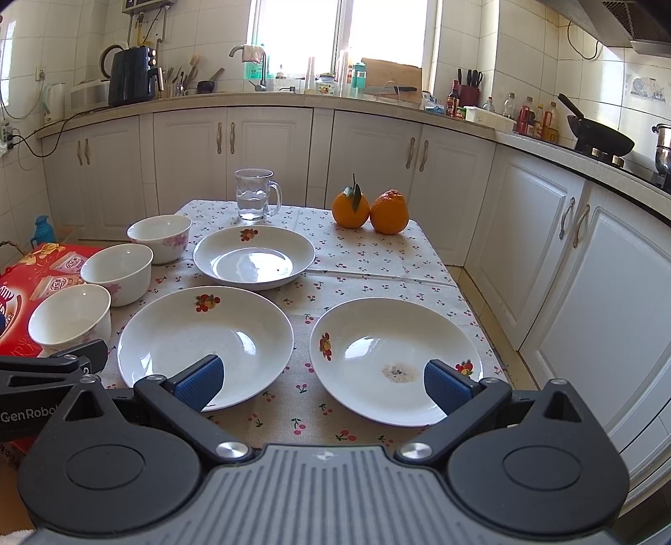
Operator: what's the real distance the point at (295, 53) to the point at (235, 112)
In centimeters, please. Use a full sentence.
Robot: The direct distance between the point at (295, 53) and the point at (235, 112) works out to 70.9 centimeters.
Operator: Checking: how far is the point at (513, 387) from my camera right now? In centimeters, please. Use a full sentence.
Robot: The distance between the lens and the point at (513, 387) is 99.1 centimeters.
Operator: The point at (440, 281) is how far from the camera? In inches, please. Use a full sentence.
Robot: In this image, the depth of the point at (440, 281) is roughly 19.8 inches.
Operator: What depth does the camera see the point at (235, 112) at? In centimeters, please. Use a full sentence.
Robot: From the viewpoint of this photo, the point at (235, 112) is 114.5 centimeters away.
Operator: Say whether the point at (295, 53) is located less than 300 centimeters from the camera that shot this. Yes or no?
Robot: yes
